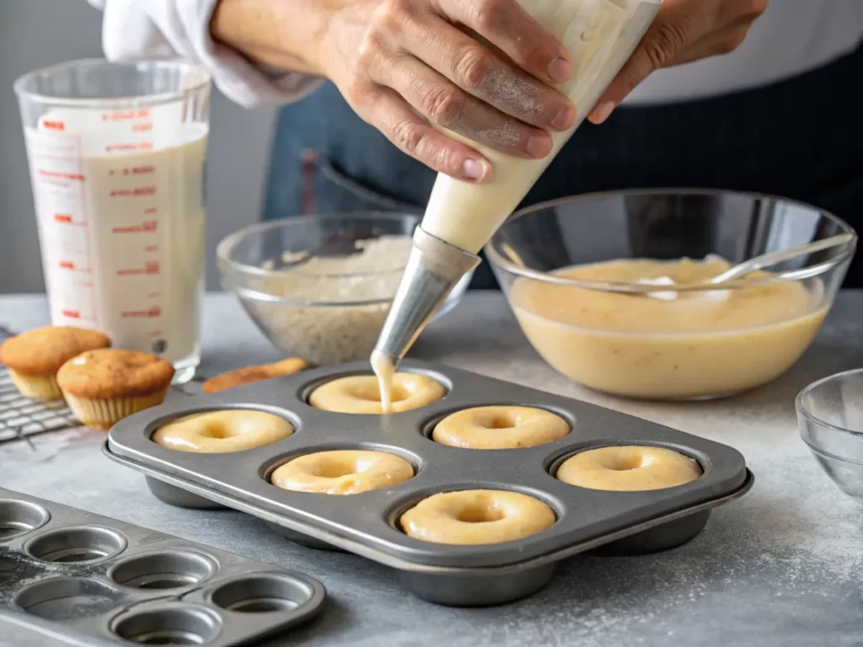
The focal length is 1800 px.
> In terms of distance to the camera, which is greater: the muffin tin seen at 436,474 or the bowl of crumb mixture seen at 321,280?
the bowl of crumb mixture
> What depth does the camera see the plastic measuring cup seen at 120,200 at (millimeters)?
1007 mm
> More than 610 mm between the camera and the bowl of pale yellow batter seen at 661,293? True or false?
true
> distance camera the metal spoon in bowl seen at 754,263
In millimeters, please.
1006 mm
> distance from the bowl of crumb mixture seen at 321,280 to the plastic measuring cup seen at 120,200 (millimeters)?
132 mm
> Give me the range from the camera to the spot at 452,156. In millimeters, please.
860 mm
